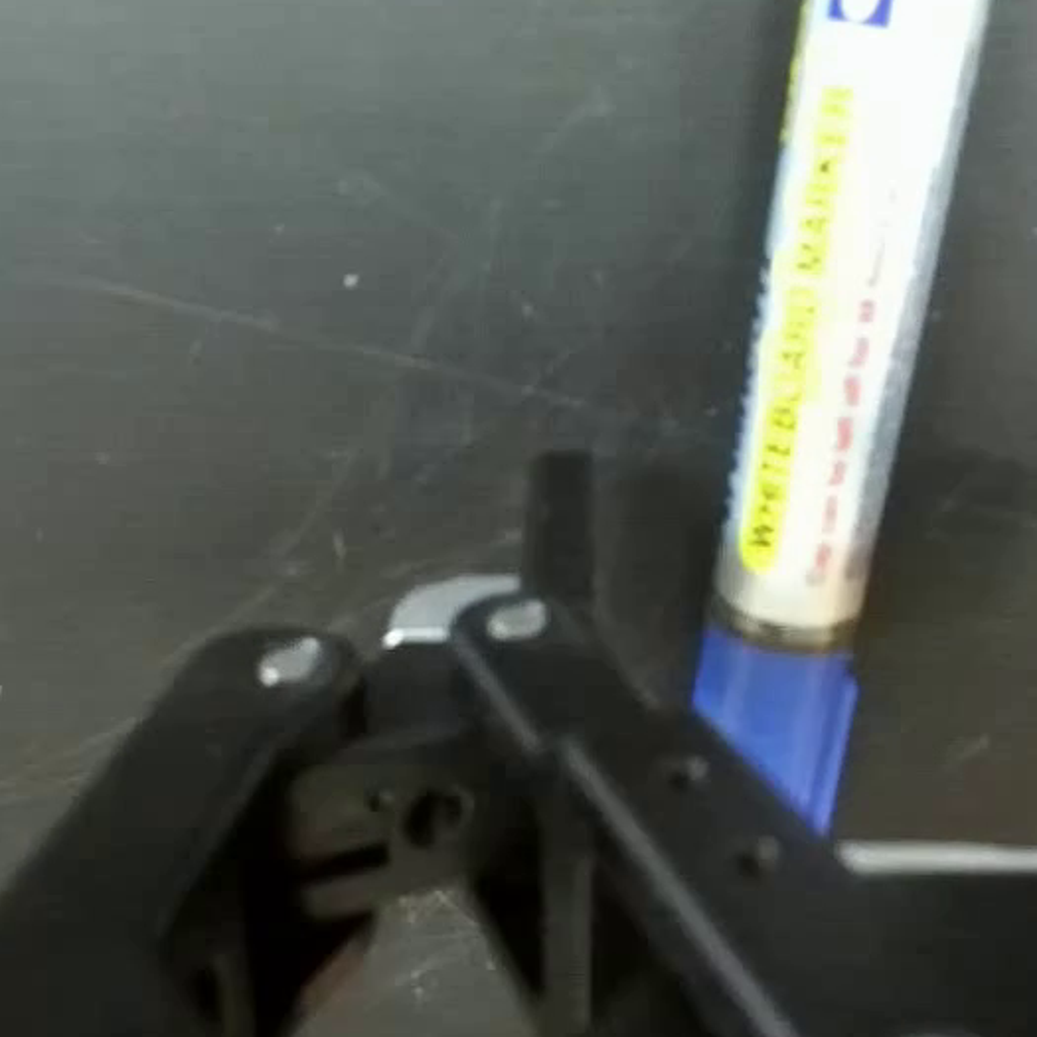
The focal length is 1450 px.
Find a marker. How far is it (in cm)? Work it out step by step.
Pixel: (868, 232)
Edge pixels: (760, 285), (925, 318)
Size in the image = √((925 - 760)² + (318 - 285)²) = 168 px
Actual size ≈ 1.7 cm
Distance = focal length × actual size / size in the image = 1450 × 1.7 / 168 = 14.7 cm
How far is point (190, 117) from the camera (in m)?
0.164
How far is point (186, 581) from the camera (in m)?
0.184
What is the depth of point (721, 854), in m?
0.088
